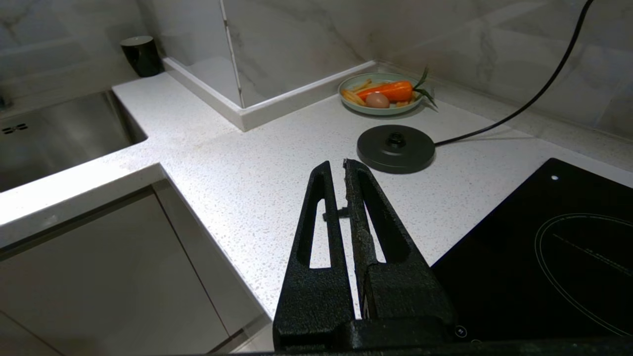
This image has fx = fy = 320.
Prompt: Ignore everything else; how wide is the small black cup (centimeters)? Number only.
Response: 9.0

Prompt: depth from camera for the small green plate
I need it in centimeters. Number only.
Response: 81.6

